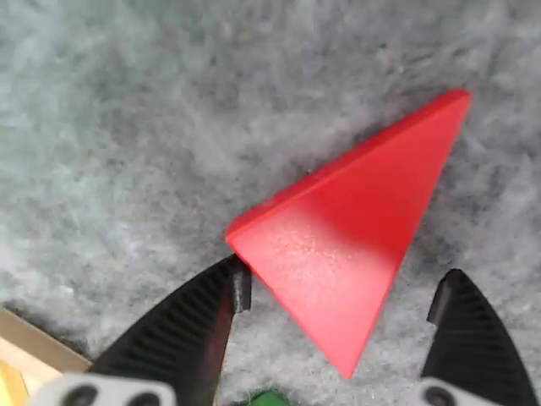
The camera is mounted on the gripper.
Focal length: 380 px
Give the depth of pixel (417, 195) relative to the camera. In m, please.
Estimated at 0.096 m.
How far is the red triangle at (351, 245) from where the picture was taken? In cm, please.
Close to 10.3 cm.
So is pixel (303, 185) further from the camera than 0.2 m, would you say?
No
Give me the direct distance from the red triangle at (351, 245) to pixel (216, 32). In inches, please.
The distance is about 2.4 in.
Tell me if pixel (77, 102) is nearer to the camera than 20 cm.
Yes
